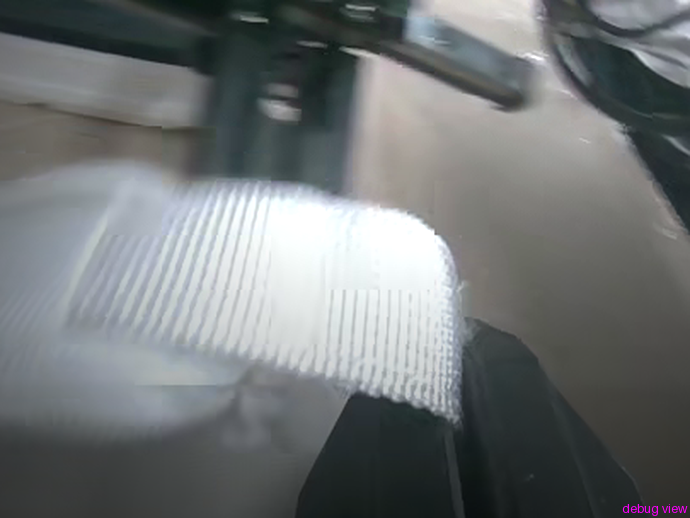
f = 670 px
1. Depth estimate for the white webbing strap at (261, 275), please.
3 in
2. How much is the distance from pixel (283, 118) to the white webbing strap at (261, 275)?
3 in
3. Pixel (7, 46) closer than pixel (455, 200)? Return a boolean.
true
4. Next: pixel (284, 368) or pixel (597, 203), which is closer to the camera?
pixel (284, 368)
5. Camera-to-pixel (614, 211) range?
12 in
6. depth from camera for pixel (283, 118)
6 in
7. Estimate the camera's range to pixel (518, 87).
7 in
